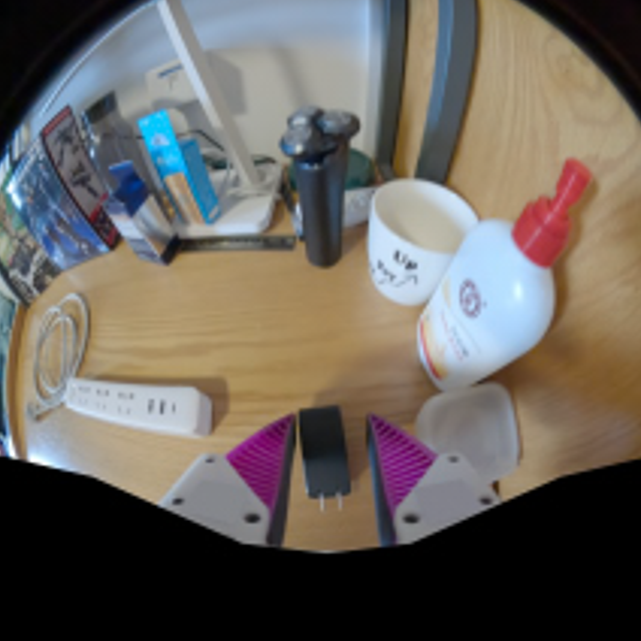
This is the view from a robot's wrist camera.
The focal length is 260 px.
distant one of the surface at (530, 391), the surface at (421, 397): the surface at (421, 397)
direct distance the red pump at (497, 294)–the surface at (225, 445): 23.1 centimetres
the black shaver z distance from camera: 18.4 centimetres
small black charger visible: yes
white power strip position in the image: (140, 403)
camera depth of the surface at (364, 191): 30.9 centimetres
